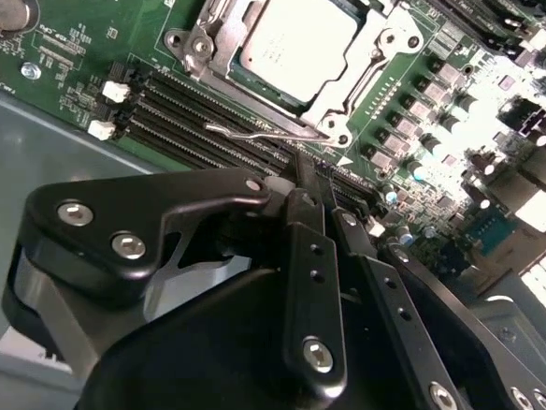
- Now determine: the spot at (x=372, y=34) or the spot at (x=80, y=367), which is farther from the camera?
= spot at (x=372, y=34)
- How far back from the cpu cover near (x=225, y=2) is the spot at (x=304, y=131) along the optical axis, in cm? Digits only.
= 3.6
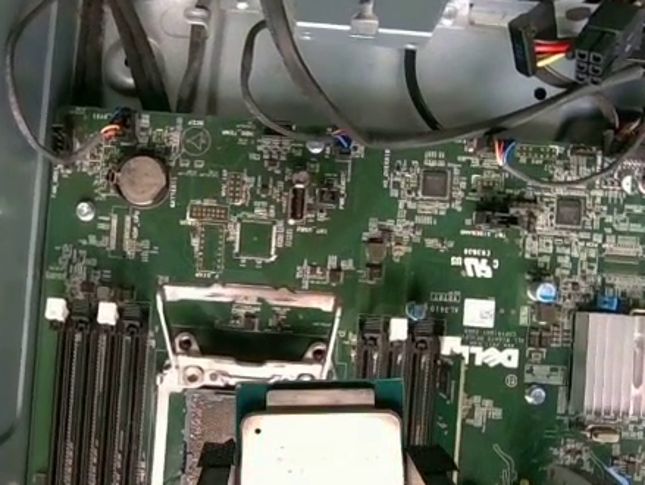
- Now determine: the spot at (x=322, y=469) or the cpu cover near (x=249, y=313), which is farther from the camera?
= cpu cover near (x=249, y=313)
